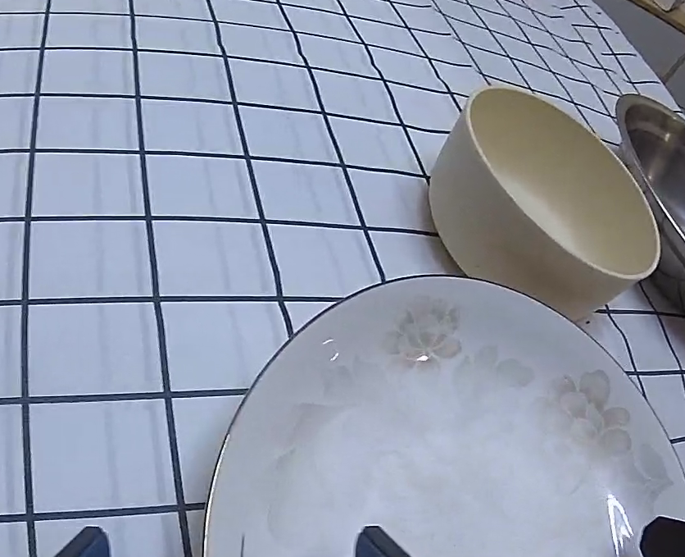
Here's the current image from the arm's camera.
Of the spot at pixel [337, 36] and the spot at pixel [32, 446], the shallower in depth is the spot at pixel [32, 446].
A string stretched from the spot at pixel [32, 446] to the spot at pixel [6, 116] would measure 15.7 cm.
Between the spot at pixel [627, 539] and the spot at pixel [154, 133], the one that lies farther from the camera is the spot at pixel [154, 133].
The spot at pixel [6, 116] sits 24.1 cm from the camera.
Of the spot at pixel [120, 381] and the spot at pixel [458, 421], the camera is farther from the spot at pixel [458, 421].
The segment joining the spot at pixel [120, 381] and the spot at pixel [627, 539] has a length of 21.4 cm.
